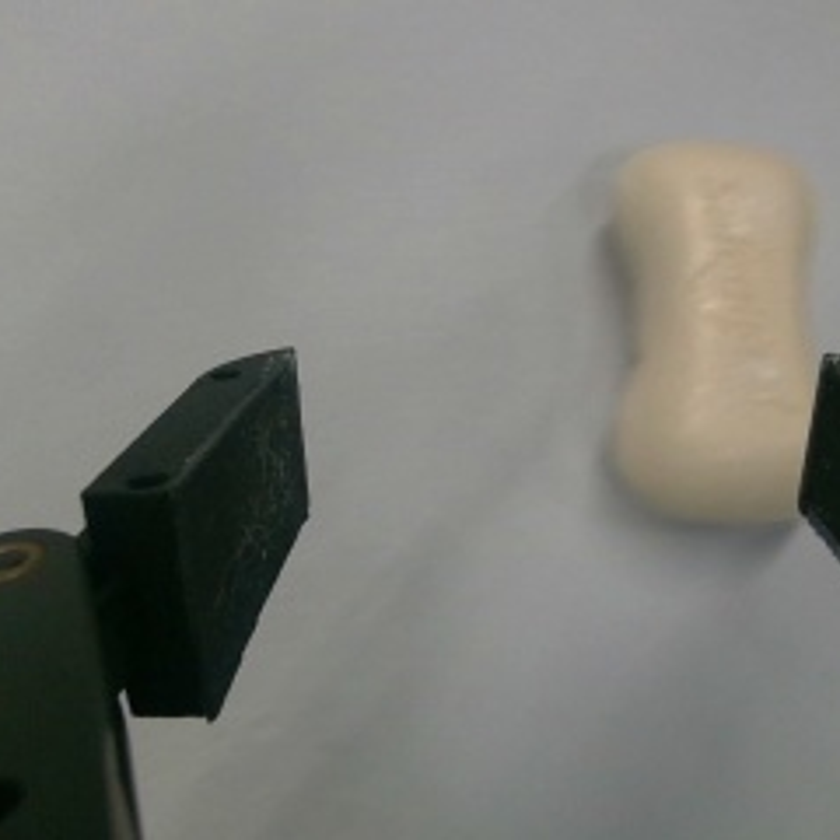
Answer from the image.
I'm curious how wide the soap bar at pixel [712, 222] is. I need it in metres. I'd estimate 0.038 metres.
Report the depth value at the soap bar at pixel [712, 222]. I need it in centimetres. Looks like 17.3 centimetres.
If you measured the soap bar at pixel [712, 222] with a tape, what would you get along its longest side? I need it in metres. I'd put the soap bar at pixel [712, 222] at 0.089 metres.
